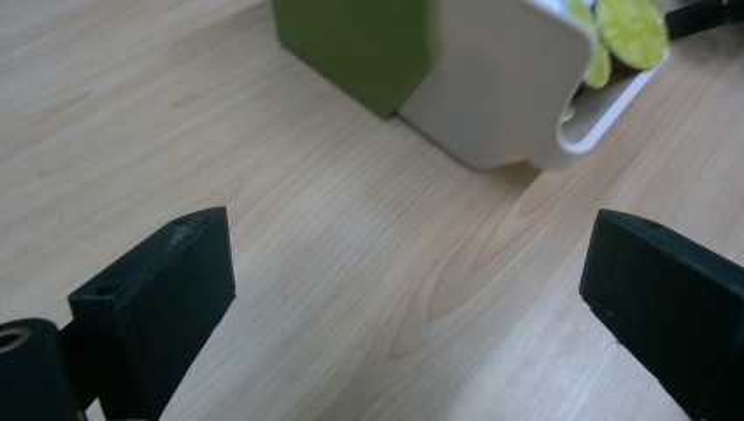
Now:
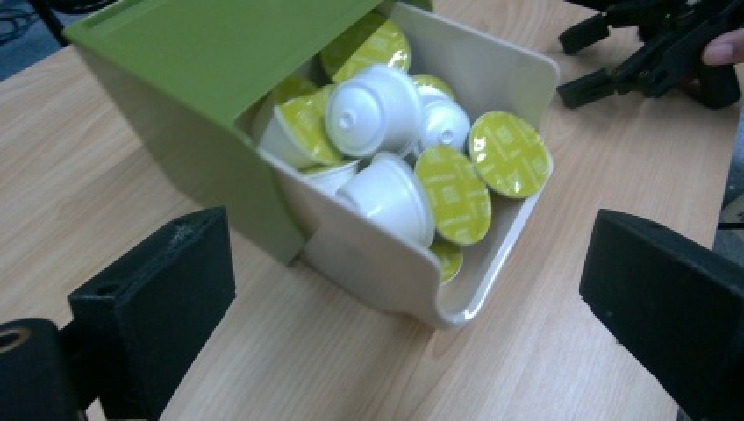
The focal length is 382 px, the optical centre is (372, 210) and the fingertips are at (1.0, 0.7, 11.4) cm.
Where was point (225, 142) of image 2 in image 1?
out of view
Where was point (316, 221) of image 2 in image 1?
[445, 42]
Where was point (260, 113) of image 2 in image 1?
out of view
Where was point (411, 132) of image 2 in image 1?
out of view
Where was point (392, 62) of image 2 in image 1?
out of view
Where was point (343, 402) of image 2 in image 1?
[430, 234]
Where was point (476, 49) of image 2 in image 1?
out of view
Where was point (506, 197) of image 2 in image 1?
[623, 63]
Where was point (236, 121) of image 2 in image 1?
out of view
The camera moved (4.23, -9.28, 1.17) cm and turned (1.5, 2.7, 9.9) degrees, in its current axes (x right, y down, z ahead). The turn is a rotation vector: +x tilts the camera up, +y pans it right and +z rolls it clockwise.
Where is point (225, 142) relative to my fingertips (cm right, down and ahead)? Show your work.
In image 1: out of view, so can't triangulate
Estimated depth ≈ 16.3 cm
Right of the camera = (x − centre x) × depth ÷ focal length = (225 − 372) × 16.3 ÷ 382 = -6.3 cm
Down from the camera = (y − centre y) × depth ÷ focal length = (142 − 210) × 16.3 ÷ 382 = -2.9 cm
From the fingertips = (right, down, depth) − fingertips = (-6.3, -2.9, 16.3) − (1.0, 0.7, 11.4) = (-7.3, -3.6, 4.9) cm
Would closing now pinch that exact spot? no
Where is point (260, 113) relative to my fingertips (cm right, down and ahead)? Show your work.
In image 1: out of view, so can't triangulate
Estimated depth ≈ 19.0 cm
Right of the camera = (x − centre x) × depth ÷ focal length = (260 − 372) × 19.0 ÷ 382 = -5.6 cm
Down from the camera = (y − centre y) × depth ÷ focal length = (113 − 210) × 19.0 ÷ 382 = -4.8 cm
From the fingertips = (right, down, depth) − fingertips = (-5.6, -4.8, 19.0) − (1.0, 0.7, 11.4) = (-6.6, -5.5, 7.6) cm
Would closing now pinch that exact spot? no
